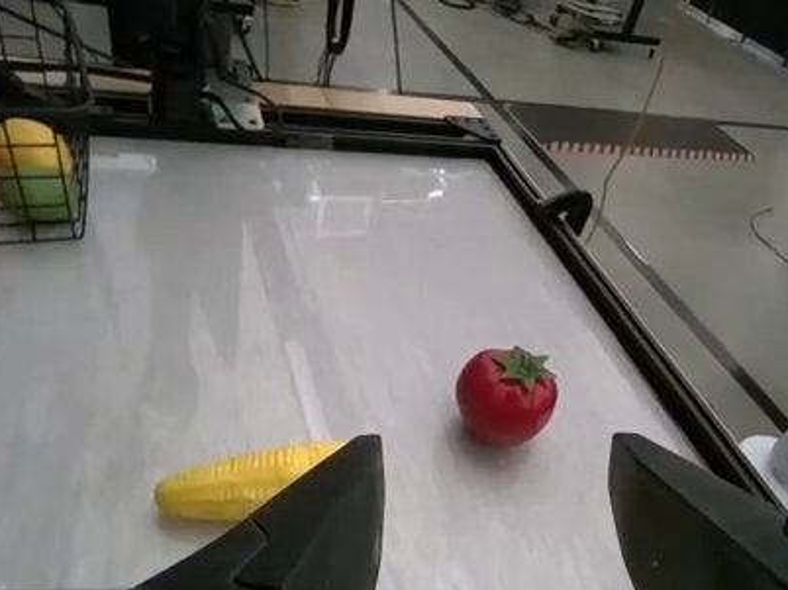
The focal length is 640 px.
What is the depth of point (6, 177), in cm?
48.1
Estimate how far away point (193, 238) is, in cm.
57.0
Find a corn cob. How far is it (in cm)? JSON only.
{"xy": [246, 481], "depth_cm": 35.4}
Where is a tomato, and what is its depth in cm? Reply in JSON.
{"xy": [508, 393], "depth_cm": 43.1}
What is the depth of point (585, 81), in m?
4.108
